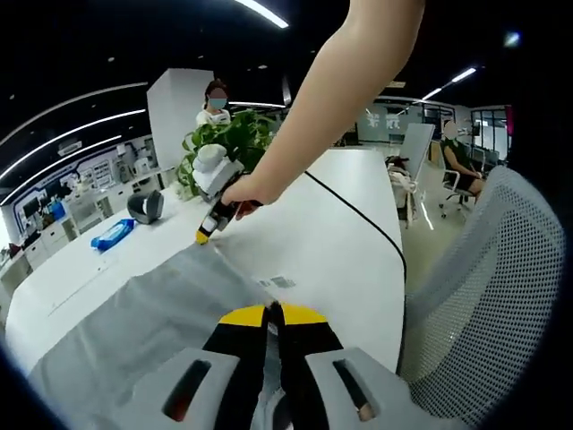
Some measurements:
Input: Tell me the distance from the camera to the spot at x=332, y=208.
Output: Close to 46.0 centimeters.
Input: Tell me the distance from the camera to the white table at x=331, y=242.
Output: Close to 33.0 centimeters.
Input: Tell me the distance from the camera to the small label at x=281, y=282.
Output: Close to 25.7 centimeters.
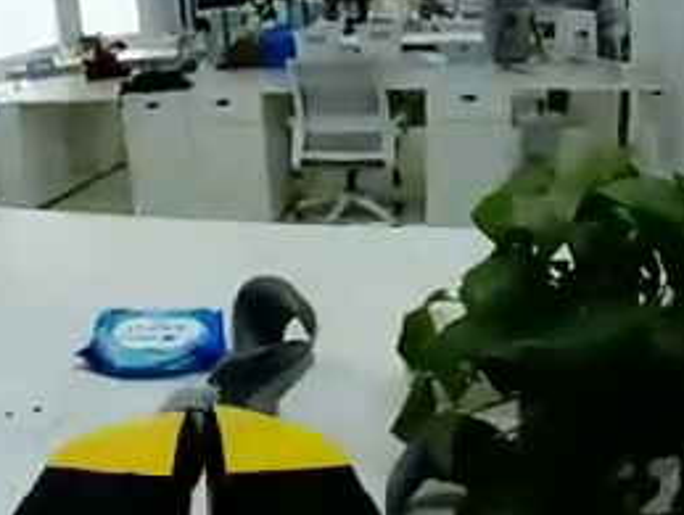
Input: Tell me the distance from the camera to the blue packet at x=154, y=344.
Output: Close to 63.5 centimeters.
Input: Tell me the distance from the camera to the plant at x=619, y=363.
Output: Close to 26.3 centimeters.
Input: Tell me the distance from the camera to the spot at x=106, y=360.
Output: Close to 60.5 centimeters.
